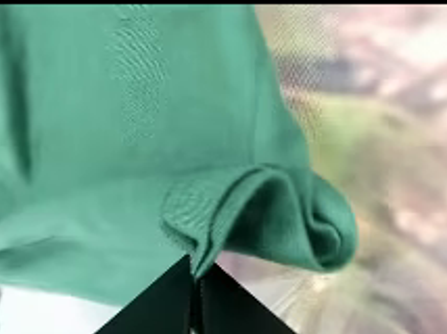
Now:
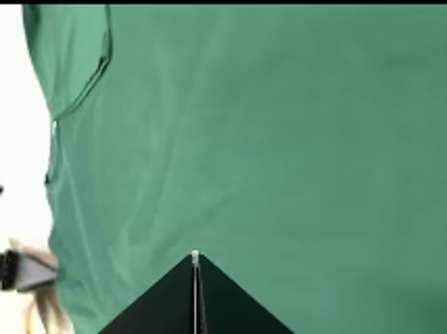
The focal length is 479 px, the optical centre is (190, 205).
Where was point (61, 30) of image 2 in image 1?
out of view
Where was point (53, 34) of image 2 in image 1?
out of view
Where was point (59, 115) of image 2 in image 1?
out of view
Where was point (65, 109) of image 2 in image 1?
out of view
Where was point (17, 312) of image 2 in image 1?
out of view
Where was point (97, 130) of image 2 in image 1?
out of view
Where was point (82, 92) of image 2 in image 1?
out of view
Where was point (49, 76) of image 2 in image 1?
out of view
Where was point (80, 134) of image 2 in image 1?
out of view
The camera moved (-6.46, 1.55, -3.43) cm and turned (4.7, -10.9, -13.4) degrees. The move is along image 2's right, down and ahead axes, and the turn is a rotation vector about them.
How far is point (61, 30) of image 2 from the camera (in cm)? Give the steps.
In image 1: out of view, so can't triangulate
Depth by eye ≈ 55.3 cm
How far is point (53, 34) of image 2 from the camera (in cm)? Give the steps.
In image 1: out of view, so can't triangulate
Depth by eye ≈ 56.8 cm
